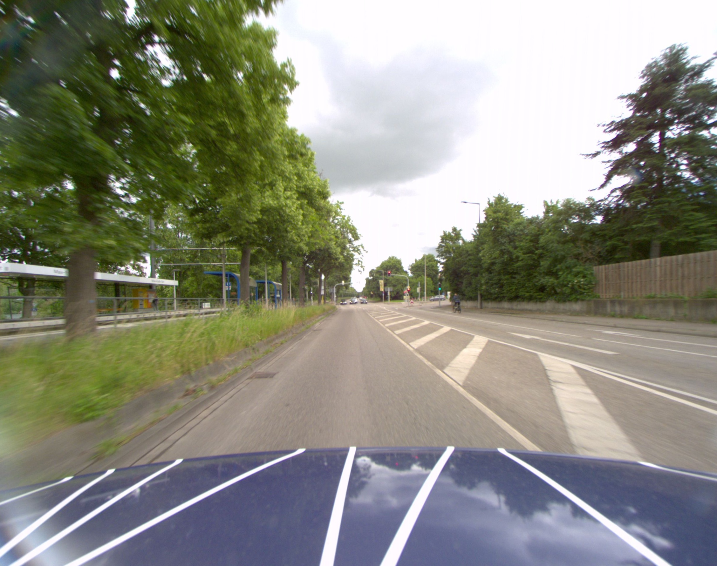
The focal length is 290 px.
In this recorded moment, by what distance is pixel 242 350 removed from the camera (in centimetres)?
730

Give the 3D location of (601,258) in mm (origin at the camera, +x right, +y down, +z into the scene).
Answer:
(14216, -1377, 17406)

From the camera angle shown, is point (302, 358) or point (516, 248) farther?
point (516, 248)

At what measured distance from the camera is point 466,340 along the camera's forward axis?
11.0 meters

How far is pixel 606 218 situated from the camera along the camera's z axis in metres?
17.4

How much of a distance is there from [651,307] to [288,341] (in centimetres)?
1620

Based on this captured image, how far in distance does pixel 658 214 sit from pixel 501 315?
383 inches

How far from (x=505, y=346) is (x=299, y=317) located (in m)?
9.91

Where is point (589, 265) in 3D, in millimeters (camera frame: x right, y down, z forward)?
(13302, -971, 17070)

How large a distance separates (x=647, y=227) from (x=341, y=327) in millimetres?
15913

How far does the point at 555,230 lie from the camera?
18.5 m

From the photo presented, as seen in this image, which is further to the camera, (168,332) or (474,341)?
(474,341)

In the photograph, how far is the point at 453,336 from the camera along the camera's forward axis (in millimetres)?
11964

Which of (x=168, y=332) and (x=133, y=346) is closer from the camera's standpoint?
(x=133, y=346)

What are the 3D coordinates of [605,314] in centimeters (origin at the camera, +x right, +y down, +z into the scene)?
(1322, 174, 1571)

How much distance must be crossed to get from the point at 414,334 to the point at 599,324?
848cm

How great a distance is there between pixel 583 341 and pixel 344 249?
23.4 meters

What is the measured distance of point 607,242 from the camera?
16974 mm

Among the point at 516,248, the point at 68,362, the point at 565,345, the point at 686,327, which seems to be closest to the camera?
the point at 68,362

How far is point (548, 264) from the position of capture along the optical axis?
1876 cm

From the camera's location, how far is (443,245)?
130ft

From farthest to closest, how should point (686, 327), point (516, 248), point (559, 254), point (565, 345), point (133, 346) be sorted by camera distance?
point (516, 248)
point (559, 254)
point (686, 327)
point (565, 345)
point (133, 346)

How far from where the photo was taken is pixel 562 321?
49.9 feet
